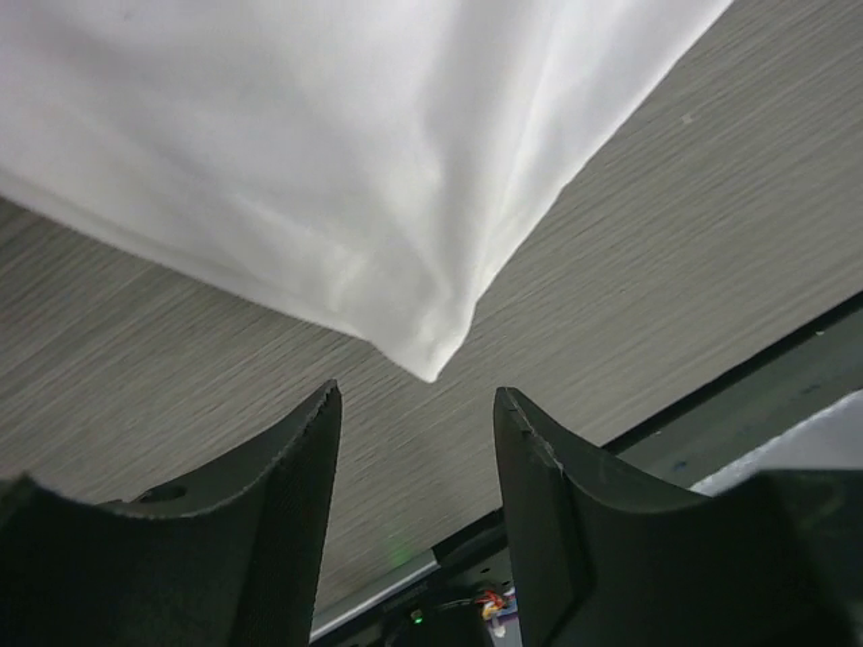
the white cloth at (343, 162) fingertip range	65 mm
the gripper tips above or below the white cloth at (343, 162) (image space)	below
